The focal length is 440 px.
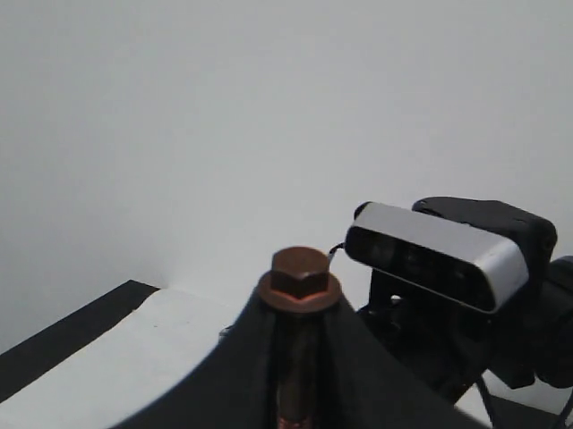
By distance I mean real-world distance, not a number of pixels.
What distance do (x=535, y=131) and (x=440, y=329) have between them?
1.353ft

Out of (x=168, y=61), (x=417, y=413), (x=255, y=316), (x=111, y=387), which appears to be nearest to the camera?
(x=417, y=413)

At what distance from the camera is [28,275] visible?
0.854 metres

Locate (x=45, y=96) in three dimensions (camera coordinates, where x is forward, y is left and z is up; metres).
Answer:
(0.736, 0.399, 0.164)

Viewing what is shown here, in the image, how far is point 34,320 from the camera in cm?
88.1

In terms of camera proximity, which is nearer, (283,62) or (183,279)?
(283,62)

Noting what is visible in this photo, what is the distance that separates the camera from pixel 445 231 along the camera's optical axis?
199 millimetres

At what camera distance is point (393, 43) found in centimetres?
55.4

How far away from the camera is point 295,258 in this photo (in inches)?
4.17

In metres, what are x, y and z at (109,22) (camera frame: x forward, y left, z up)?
(0.666, 0.265, 0.258)

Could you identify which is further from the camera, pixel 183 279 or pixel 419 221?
pixel 183 279

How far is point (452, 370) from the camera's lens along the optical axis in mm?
213

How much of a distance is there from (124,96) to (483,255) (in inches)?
24.95

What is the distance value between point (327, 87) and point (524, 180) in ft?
0.904

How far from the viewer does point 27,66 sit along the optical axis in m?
0.729

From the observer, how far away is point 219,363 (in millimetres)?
79

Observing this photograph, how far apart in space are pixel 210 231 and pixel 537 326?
0.543m

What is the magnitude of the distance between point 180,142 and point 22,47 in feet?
1.005

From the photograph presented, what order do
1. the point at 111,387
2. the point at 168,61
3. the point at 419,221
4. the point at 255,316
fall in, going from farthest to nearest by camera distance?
the point at 168,61, the point at 111,387, the point at 419,221, the point at 255,316

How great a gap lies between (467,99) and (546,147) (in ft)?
0.355

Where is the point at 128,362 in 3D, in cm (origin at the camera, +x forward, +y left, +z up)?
(61.0, 21.7, -22.9)

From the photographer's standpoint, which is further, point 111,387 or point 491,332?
point 111,387

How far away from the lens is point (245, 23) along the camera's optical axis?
60.5 centimetres
